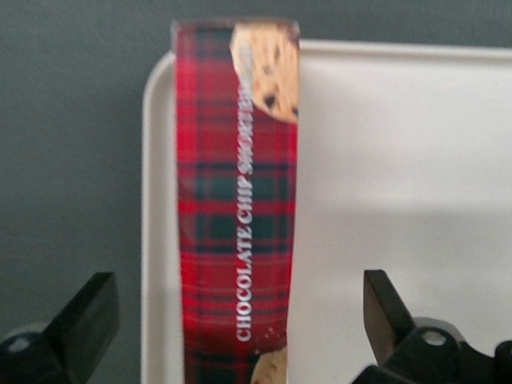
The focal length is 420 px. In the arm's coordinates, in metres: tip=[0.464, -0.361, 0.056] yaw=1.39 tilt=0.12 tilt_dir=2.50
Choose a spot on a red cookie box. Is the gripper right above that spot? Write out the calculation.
Red cookie box: at (237, 208)
Where the gripper would land: (237, 272)
Gap right in the picture ≈ 0.001 m
Gap up in the picture ≈ 0.031 m
Picture right, in the arm's axes = (cos(yaw), sin(yaw)) = (cos(1.39), sin(1.39)) = (0.180, 0.984)
Picture up, in the arm's axes = (-sin(yaw), cos(yaw)) = (-0.984, 0.180)
Move = gap right * picture right + gap up * picture up = 0.001 * (0.180, 0.984) + 0.031 * (-0.984, 0.180) = (-0.030, 0.007) m
Goal = tip + move = (0.464, -0.361) + (-0.030, 0.007) = (0.434, -0.354) m
Distance to move = sqrt((-0.030)^2 + 0.007^2) = 0.031 m
Lined up (within 0.02 m)? 0.031 >= 0.02, so no
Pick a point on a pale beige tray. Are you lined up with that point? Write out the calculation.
Pale beige tray: at (440, 175)
Where the gripper would land: (237, 272)
Gap right in the picture ≈ 0.101 m
Gap up in the picture ≈ 0.030 m
Picture right, in the arm's axes = (cos(yaw), sin(yaw)) = (cos(1.39), sin(1.39)) = (0.180, 0.984)
Picture up, in the arm's axes = (-sin(yaw), cos(yaw)) = (-0.984, 0.180)
Move = gap right * picture right + gap up * picture up = 0.101 * (0.180, 0.984) + 0.030 * (-0.984, 0.180) = (-0.011, 0.105) m
Goal = tip + move = (0.464, -0.361) + (-0.011, 0.105) = (0.453, -0.256) m
Distance to move = sqrt((-0.011)^2 + 0.105^2) = 0.106 m
Lined up (within 0.02 m)? 0.106 >= 0.02, so no
